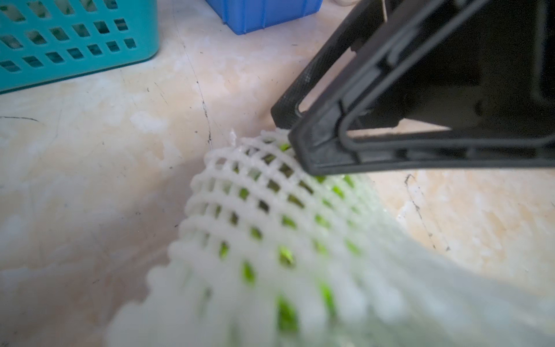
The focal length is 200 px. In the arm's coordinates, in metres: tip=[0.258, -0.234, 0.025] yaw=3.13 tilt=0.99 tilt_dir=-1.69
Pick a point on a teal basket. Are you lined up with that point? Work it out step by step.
Teal basket: pixel (62, 39)
Going straight down, the gripper lands at: (276, 282)
Error right in the image: about -0.133 m
Error up in the image: about 0.117 m
Image right, in the arm's axes = (cos(yaw), sin(yaw)) = (cos(3.13), sin(3.13)) = (-1.000, 0.012)
Image up, in the arm's axes = (-sin(yaw), cos(yaw)) = (-0.012, -1.000)
Move = error right * image right + error up * image up = -0.133 * (-1.000, 0.012) + 0.117 * (-0.012, -1.000) = (0.132, -0.119) m
New position = tip + move = (0.258, -0.234) + (0.132, -0.119) = (0.390, -0.353) m
Length of the move = sqrt(0.132^2 + (-0.119)^2) = 0.178 m
Lined up (within 0.02 m)? 0.178 >= 0.02, so no
